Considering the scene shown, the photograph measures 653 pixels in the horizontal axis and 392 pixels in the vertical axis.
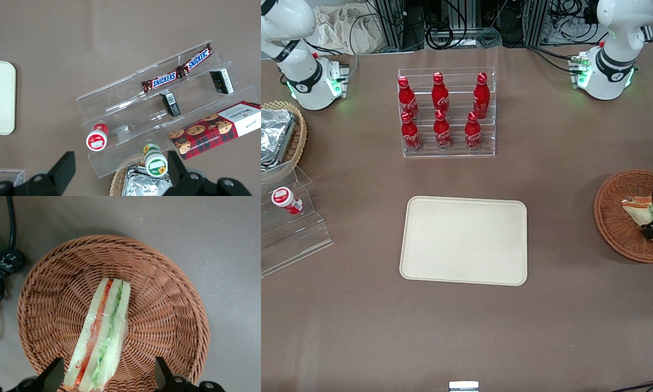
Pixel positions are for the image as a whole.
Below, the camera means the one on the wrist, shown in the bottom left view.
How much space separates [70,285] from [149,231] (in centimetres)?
15.5

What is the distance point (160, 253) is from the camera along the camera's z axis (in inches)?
7.65

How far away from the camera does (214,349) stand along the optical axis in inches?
10.46

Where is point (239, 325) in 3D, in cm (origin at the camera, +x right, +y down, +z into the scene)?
(17.1, 4.7, 25.0)

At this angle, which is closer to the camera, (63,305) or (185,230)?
(185,230)

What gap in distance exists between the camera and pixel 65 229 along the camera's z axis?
25.8 cm

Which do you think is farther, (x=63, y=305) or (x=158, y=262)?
(x=63, y=305)

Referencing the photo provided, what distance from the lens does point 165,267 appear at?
19.5 cm

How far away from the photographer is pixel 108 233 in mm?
248

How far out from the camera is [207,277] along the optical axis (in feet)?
0.790

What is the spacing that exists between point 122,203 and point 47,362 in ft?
0.959

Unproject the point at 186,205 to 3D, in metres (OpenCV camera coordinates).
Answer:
(0.077, -0.129, 0.223)

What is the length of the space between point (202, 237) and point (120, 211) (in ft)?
0.420

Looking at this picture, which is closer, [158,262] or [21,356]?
[158,262]

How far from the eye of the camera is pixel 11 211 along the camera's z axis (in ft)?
0.855

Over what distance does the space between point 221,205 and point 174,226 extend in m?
0.066

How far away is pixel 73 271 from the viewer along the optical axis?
0.839 feet

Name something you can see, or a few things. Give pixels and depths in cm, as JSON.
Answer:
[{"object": "basket", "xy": [172, 306], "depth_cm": 25.0}, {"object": "sandwich", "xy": [104, 335], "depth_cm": 19.1}]
